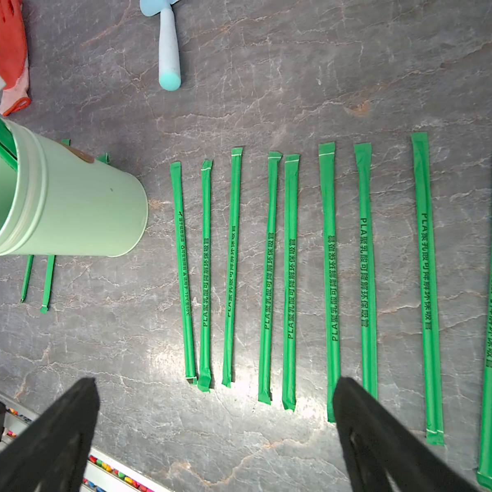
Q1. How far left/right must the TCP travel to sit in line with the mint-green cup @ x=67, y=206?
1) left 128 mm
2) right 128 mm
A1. 1)

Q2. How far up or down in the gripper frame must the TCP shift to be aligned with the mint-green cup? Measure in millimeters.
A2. up 5 mm

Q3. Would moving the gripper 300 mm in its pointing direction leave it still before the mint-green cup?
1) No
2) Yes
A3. 1)

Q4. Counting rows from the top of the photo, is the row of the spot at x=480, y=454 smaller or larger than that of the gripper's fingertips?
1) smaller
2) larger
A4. 2)

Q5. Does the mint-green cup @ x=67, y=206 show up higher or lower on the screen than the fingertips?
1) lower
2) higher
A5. 2)

